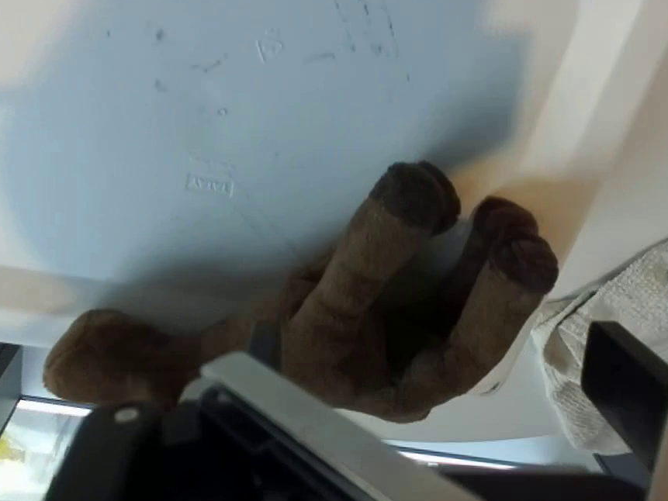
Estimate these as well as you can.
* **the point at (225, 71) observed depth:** 232 mm
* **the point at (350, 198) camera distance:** 264 mm
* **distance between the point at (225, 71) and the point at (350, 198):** 78 mm
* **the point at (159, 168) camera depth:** 249 mm
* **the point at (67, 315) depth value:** 275 mm
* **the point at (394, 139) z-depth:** 253 mm
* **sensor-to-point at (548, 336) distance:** 487 mm
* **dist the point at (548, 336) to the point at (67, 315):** 380 mm
